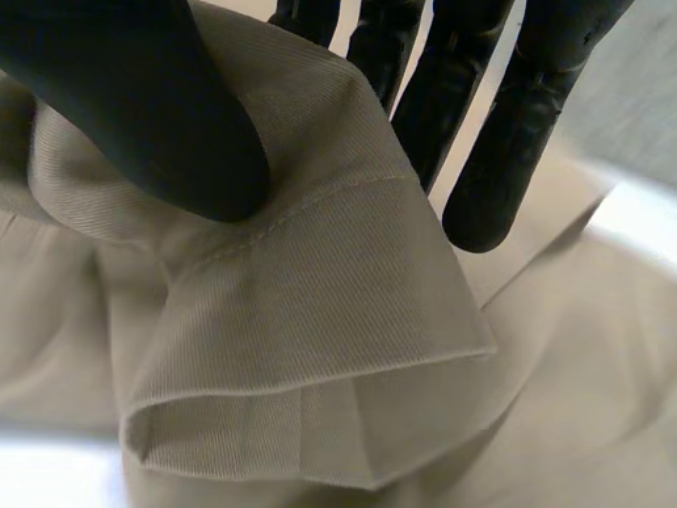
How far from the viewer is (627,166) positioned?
590 millimetres

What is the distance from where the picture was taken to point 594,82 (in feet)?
1.904

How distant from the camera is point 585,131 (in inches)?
23.70

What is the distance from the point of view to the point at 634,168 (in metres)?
0.587

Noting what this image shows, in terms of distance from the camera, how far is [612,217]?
51.4 cm

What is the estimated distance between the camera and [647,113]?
563 mm

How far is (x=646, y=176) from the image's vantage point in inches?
22.93
